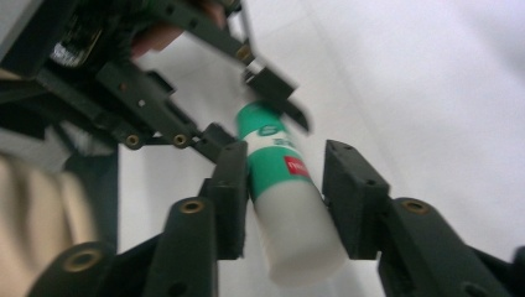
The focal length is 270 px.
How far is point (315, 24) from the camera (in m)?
0.214
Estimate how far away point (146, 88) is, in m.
0.117
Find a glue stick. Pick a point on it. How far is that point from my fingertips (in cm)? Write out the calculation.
Where the fingertips would meet: pixel (283, 168), depth: about 11.2 cm
Glue stick: pixel (300, 238), depth: about 7.4 cm
Forward = object depth - fingertip depth = 7.4 - 11.2 = -3.8 cm
Right of the fingertips: about 0.2 cm
Down from the fingertips: about 1.6 cm
Straight-line distance = sqrt(forward^2 + right^2 + down^2) = sqrt((-3.8)^2 + 0.2^2 + 1.6^2) = 4.1 cm
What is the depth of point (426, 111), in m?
0.158
